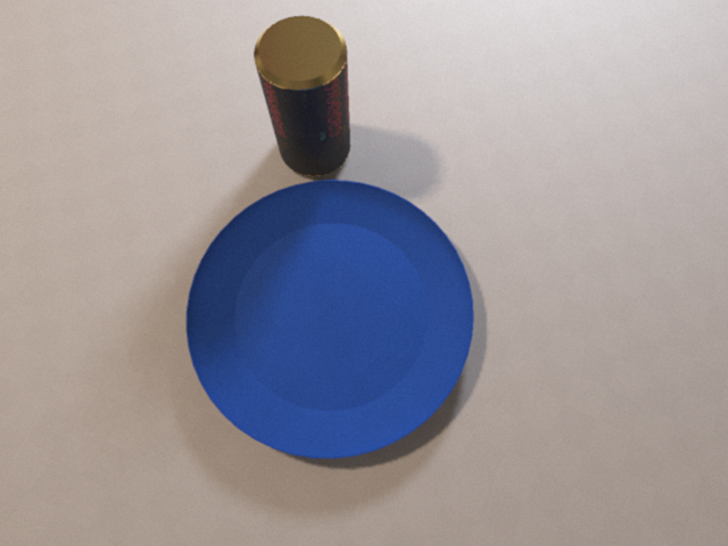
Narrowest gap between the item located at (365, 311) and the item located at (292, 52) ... 1.4 cm
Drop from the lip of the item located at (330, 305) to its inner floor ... 1.6 cm
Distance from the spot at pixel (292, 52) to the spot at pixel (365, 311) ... 20.0 cm
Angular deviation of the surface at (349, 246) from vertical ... 90 deg
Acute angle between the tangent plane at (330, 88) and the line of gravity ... 1 deg
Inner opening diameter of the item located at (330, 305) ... 22.3 cm
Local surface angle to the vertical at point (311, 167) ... 0 deg
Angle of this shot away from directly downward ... 20 deg
